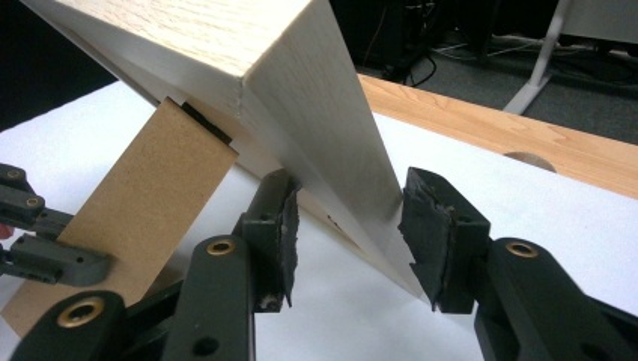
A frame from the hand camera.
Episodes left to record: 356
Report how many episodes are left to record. There are 356 episodes left to record.
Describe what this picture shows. Two black gripper fingers reach toward a pale wooden object on a white surface, while another black gripper at the left holds a flat brown piece.
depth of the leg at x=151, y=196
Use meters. Roughly 0.165 m from the viewpoint.
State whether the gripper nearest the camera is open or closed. The gripper is open.
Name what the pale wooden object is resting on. a white surface
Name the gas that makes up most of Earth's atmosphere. Nitrogen makes up most of Earth's atmosphere.
